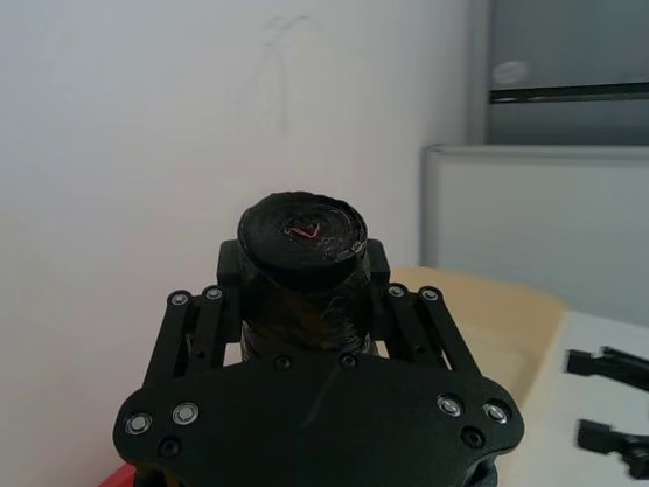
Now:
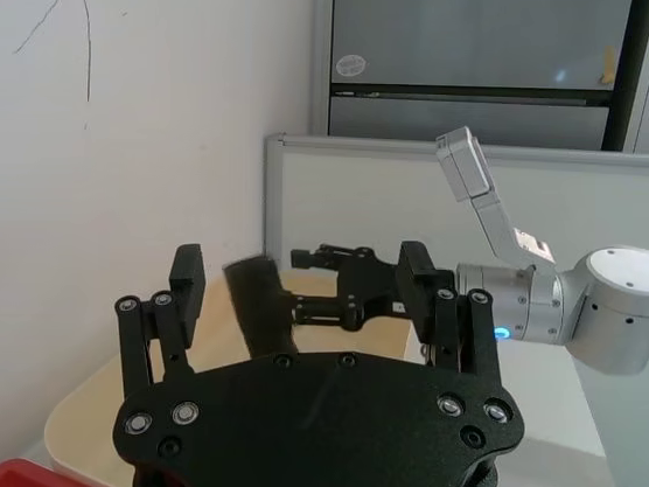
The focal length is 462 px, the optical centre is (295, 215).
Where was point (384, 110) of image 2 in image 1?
[549, 113]
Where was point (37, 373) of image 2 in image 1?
hidden
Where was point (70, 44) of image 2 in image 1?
[272, 93]
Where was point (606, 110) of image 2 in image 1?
out of view
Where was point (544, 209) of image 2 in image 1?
out of view
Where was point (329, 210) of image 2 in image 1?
[486, 216]
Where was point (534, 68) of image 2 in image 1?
out of view
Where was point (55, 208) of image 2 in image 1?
hidden
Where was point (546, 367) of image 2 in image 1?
out of view
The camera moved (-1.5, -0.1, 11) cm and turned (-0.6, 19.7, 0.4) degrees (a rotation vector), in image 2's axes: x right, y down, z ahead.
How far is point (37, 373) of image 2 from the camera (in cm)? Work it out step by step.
In image 1: hidden, so can't triangulate
Estimated depth ~ 41.9 cm
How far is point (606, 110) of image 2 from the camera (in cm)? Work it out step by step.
In image 1: out of view, so can't triangulate
Estimated depth ~ 102.0 cm
